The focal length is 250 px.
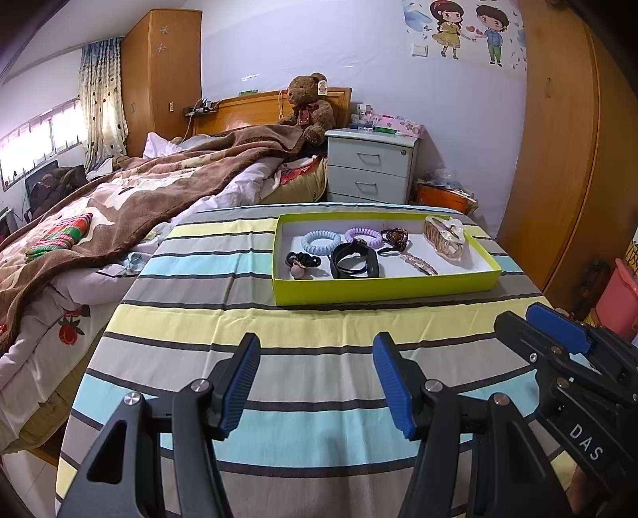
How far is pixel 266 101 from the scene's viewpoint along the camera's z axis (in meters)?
1.403

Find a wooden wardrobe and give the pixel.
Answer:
(566,167)

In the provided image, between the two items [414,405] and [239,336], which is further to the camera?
[239,336]

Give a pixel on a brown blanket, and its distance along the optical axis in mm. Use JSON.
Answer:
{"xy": [120, 207], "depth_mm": 629}

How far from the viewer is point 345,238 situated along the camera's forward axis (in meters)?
0.348

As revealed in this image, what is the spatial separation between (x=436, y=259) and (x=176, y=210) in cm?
62.3

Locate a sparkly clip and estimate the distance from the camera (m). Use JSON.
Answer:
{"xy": [419, 264], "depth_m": 0.296}

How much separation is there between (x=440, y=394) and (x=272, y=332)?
0.171 meters

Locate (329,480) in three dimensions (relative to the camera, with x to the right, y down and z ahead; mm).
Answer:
(9, 134, 117)

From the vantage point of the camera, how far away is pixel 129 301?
0.240m

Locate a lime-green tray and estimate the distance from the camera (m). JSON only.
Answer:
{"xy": [383, 291], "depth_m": 0.240}

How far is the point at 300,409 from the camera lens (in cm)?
16.2

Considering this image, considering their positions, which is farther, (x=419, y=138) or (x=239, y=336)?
(x=419, y=138)

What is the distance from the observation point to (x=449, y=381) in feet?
0.568

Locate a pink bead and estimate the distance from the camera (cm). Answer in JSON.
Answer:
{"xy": [297, 266], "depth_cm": 27.1}

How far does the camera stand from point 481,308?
0.781ft

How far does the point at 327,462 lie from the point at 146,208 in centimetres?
73.5

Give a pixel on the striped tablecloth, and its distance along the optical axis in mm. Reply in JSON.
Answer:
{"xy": [319, 319], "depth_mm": 233}

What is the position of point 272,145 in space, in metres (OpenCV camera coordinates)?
(-0.193, -0.578, 0.980)

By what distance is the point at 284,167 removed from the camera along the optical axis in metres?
0.998

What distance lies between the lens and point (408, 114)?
44.93 inches

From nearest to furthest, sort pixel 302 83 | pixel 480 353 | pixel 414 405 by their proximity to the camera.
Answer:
pixel 414 405
pixel 480 353
pixel 302 83

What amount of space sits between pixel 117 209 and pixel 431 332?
0.957 meters
